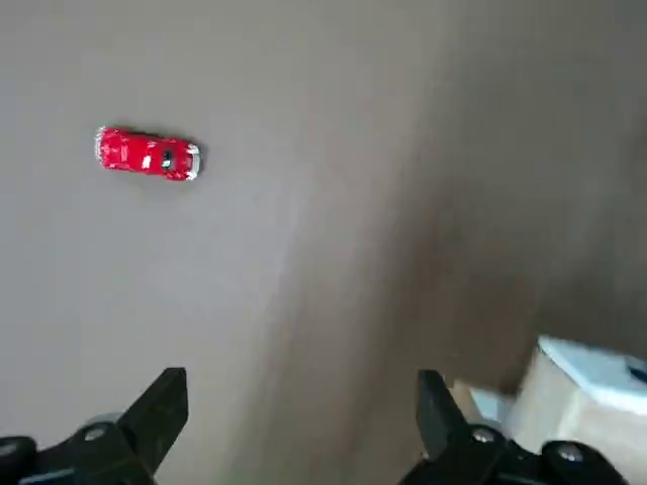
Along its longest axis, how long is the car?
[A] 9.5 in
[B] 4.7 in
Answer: [B]
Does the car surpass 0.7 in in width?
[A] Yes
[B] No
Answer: [A]
